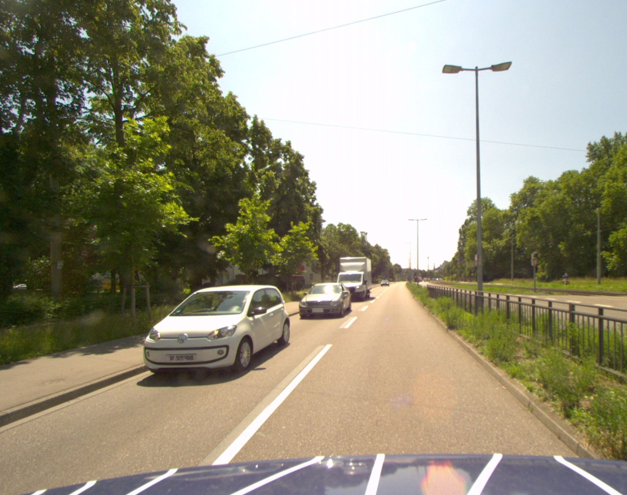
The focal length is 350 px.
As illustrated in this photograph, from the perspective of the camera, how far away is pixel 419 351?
7.22 meters

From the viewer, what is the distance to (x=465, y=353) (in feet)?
21.0

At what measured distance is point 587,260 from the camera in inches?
2025

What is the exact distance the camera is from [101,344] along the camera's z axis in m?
9.32

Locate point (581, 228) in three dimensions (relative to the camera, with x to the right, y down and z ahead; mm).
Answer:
(44768, -3494, 50807)

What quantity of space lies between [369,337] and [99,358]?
618 centimetres

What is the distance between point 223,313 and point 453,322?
574cm

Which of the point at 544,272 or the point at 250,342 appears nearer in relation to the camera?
the point at 250,342

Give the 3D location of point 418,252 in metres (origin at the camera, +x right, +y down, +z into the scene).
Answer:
(13.02, 0.61, 40.81)

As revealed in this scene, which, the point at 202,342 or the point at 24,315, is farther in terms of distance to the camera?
the point at 24,315

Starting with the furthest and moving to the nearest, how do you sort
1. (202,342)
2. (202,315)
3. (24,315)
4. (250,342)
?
(24,315)
(202,315)
(250,342)
(202,342)

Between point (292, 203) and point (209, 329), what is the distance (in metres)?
32.0

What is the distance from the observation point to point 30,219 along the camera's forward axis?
13.5m

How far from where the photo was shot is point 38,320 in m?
13.1

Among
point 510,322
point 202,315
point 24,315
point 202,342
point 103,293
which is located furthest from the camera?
point 103,293

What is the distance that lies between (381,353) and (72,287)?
14.5m

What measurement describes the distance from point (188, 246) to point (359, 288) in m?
12.9

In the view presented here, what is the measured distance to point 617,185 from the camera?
153ft

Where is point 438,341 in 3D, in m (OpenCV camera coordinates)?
(3.18, 2.38, 8.16)

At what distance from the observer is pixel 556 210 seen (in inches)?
2166

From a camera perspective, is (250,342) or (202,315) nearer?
(250,342)

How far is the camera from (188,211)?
23.2m

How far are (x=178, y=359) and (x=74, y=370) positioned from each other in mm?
2685
